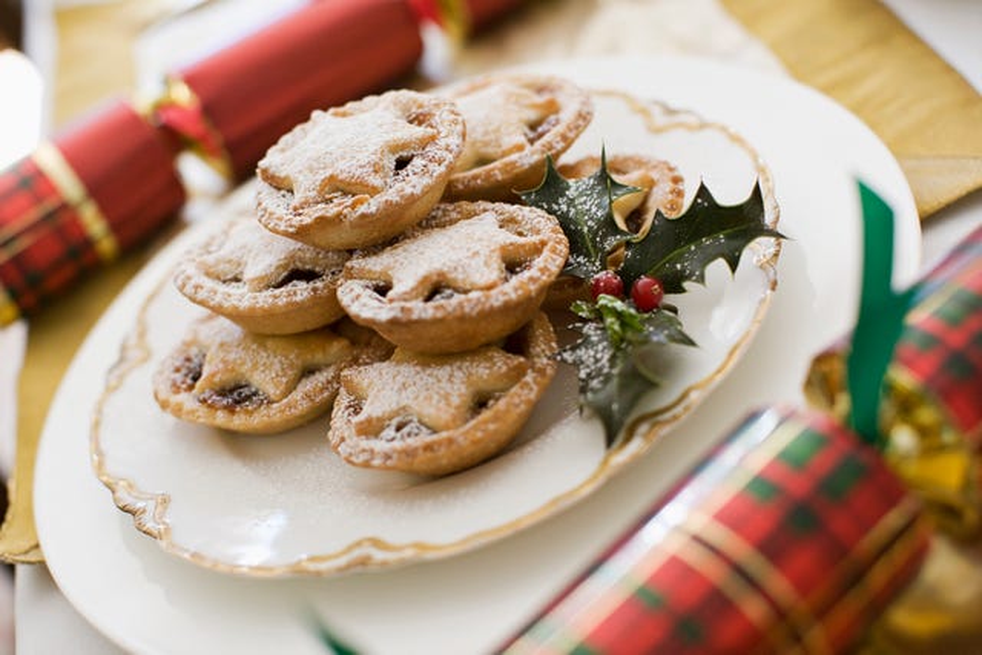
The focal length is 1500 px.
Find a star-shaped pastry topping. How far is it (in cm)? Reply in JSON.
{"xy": [448, 258], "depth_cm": 48.8}
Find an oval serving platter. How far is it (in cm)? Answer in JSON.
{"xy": [395, 508], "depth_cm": 47.4}
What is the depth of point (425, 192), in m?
0.50
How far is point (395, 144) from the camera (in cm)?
51.4
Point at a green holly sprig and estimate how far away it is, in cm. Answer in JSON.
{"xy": [640, 273], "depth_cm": 49.4}
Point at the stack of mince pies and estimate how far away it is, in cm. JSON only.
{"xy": [387, 276], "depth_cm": 49.5}
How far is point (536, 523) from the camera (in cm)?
45.2
